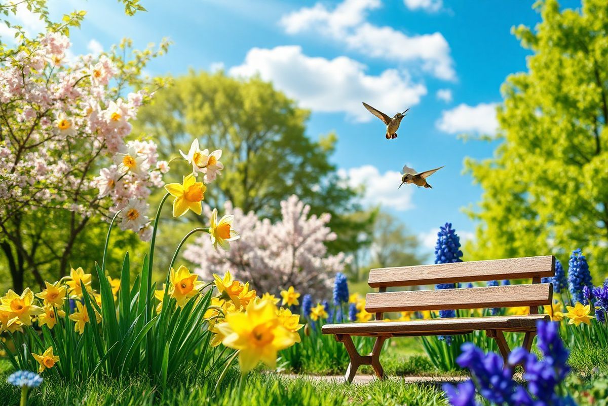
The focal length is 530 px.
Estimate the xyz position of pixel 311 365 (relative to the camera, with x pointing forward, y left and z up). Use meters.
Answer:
(5.58, -0.08, -1.70)

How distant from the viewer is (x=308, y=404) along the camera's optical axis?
8.44 ft

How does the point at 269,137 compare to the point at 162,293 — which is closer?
the point at 162,293

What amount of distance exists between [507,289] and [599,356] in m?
0.84

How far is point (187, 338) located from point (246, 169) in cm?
1920

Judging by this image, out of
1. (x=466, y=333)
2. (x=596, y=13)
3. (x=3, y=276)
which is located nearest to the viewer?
(x=466, y=333)

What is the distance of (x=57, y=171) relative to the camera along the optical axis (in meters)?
5.69

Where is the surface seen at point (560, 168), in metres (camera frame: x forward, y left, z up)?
(11.73, -5.63, 0.76)

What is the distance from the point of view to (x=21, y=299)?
11.8ft

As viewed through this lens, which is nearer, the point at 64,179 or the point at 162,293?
the point at 162,293

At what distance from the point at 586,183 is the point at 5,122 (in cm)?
1082

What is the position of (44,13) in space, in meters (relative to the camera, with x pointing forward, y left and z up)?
(4.91, 2.39, 1.74)

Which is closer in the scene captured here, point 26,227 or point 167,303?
point 167,303

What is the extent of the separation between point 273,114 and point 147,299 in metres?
19.5

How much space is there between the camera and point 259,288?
13445mm

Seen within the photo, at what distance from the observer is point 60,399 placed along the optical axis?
9.19ft

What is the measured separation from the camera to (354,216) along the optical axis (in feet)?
95.6

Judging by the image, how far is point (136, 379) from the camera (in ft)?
10.1

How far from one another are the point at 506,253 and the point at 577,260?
8619mm

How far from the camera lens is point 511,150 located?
13812mm

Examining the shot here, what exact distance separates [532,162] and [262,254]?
6736 millimetres

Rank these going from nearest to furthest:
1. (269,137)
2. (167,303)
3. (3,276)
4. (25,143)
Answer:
1. (167,303)
2. (25,143)
3. (3,276)
4. (269,137)

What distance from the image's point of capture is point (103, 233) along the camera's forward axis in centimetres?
976
